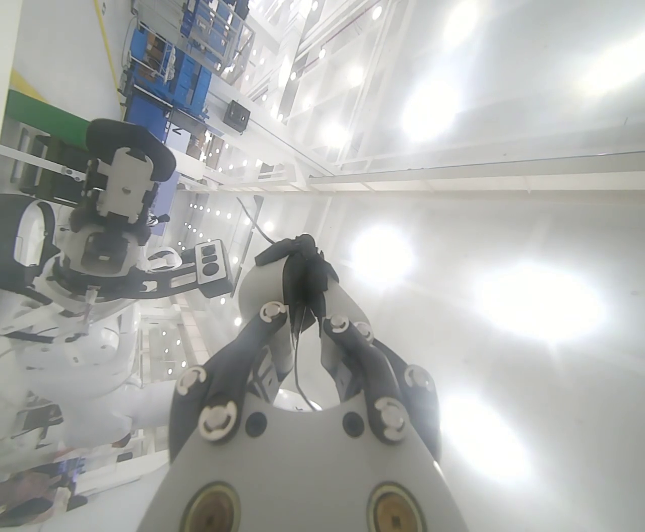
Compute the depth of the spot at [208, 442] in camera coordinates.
5.9 centimeters

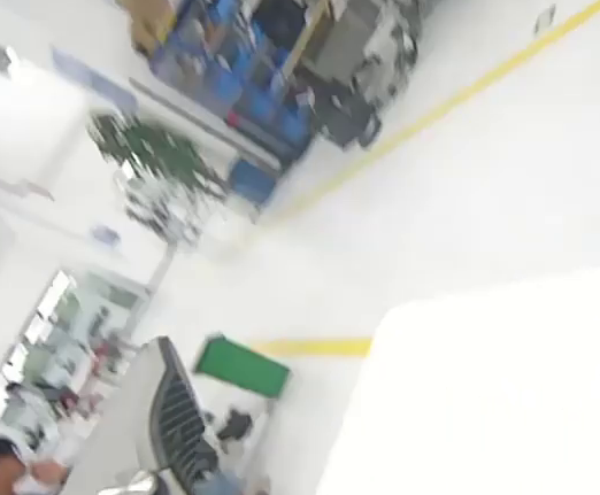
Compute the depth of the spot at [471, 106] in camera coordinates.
262.4 centimeters

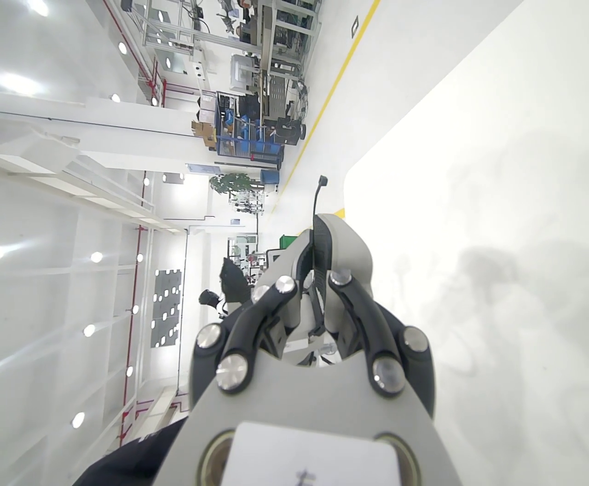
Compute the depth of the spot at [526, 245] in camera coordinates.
20.6 centimeters

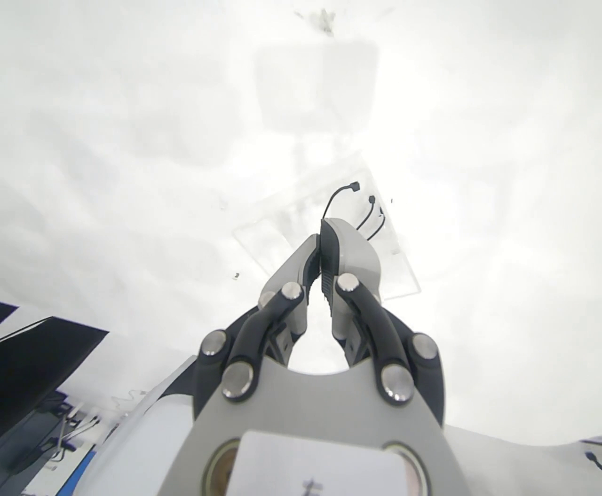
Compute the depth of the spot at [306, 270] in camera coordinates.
9.6 centimeters

